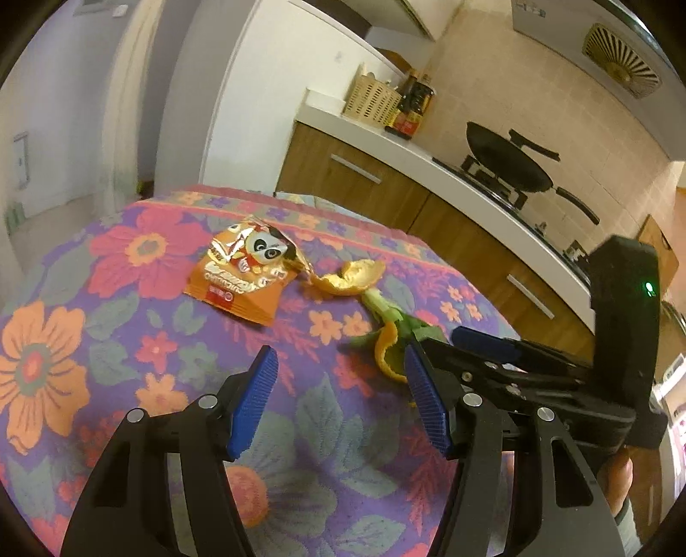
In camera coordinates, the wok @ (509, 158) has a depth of 0.53 m.
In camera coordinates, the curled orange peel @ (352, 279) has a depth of 0.25 m.
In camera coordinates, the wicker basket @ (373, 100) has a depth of 0.63 m.
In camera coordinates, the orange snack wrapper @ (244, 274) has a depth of 0.20 m.
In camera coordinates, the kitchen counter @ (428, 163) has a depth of 0.47 m.
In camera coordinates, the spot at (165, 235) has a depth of 0.21 m.
